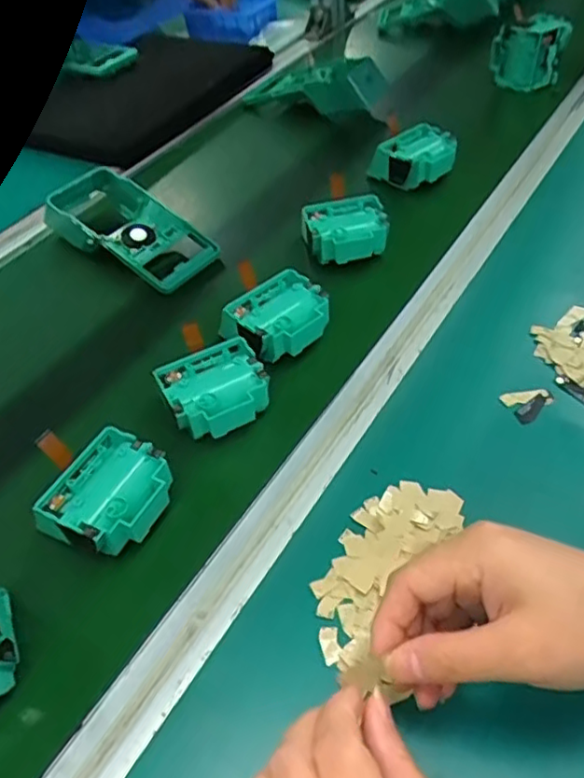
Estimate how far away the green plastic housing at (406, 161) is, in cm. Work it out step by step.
Edge pixels: (371, 159), (455, 159)
Actual size ≈ 9.4 cm
Size in pixels = 455 − 371 = 84 px
Focal length ≈ 620 px
Depth = focal length × actual size / size in pixels = 620 × 9.4 / 84 = 69.4 cm
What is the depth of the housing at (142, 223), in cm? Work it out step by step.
Edge pixels: (63, 186), (193, 277)
Actual size ≈ 16.5 cm
Size in pixels = √((193 − 63)² + (277 − 186)²) = 159 px
Depth = focal length × actual size / size in pixels = 620 × 16.5 / 159 = 64.3 cm
